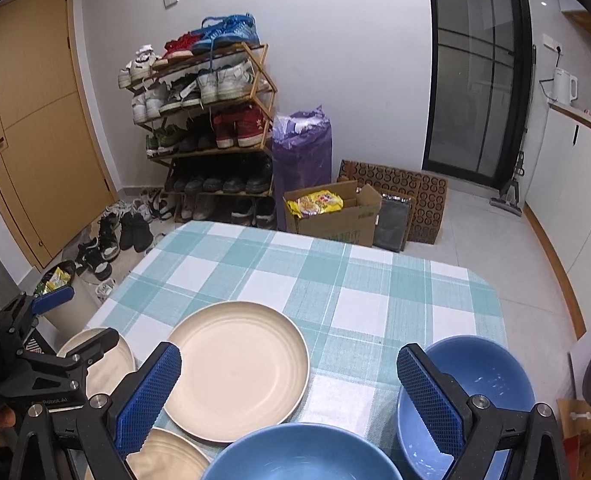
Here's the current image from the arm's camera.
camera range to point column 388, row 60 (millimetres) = 821
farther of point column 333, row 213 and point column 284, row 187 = point column 284, row 187
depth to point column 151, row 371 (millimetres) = 76
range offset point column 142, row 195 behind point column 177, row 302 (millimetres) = 1105
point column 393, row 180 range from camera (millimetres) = 1076
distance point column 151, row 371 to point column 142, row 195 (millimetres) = 1745
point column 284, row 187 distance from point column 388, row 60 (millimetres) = 682
